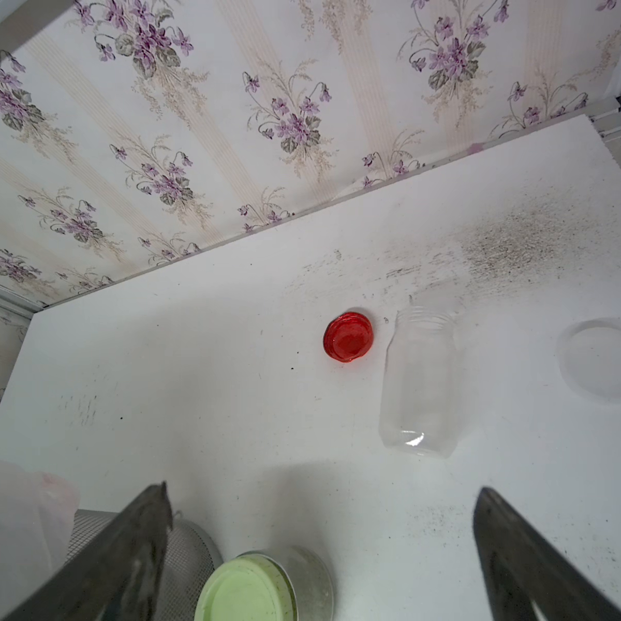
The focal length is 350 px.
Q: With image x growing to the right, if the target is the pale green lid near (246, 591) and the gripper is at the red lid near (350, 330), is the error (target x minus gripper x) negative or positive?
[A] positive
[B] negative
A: B
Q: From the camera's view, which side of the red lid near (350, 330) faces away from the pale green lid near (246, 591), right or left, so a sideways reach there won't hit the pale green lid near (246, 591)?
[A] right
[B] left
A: A
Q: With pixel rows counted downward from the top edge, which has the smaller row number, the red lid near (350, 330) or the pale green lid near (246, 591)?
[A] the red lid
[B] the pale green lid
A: A
